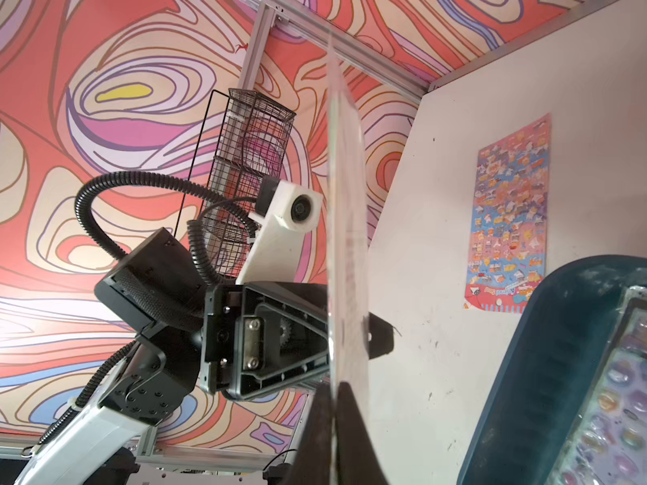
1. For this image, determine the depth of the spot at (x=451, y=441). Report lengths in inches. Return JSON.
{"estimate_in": 12.4}
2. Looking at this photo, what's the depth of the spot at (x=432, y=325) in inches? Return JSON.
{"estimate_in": 15.6}
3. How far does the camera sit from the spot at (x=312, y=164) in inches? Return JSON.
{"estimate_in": 25.7}
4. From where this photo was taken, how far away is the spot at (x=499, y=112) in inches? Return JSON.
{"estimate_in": 15.3}
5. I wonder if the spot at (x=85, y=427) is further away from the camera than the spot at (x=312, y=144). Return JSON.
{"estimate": false}
